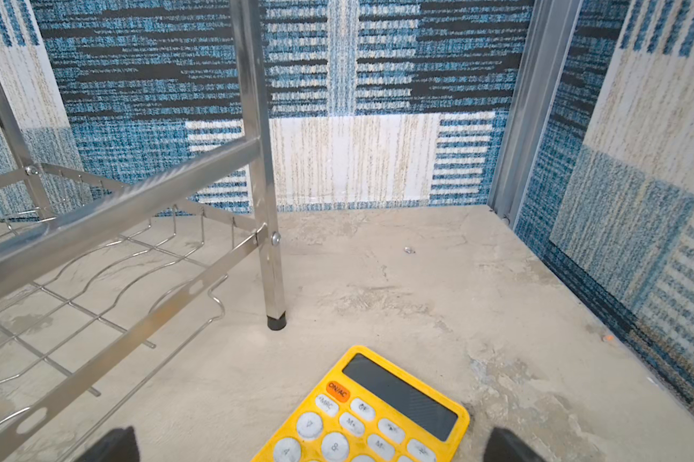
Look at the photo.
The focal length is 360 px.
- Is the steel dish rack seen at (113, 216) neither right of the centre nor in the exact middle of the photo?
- yes
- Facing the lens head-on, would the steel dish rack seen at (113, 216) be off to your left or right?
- right
